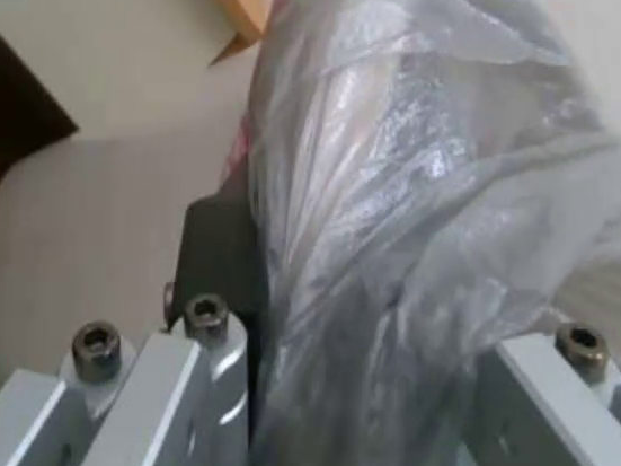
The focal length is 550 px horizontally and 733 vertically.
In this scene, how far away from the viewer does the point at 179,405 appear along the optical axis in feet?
0.259

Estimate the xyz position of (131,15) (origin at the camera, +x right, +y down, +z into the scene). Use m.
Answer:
(-0.138, -0.126, 0.408)

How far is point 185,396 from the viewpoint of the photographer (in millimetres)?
81

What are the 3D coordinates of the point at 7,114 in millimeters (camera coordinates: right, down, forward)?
(-410, -119, 703)

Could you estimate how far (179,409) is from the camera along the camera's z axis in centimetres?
7.9

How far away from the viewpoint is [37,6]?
0.395m

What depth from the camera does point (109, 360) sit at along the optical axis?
0.298 ft

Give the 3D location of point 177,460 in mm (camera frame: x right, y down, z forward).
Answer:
(-19, 24, 79)

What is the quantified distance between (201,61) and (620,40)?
2.280 feet

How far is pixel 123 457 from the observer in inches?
2.75

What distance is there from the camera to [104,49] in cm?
41.8

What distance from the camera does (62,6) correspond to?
0.397 meters

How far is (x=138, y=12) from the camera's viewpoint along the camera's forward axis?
0.408 m
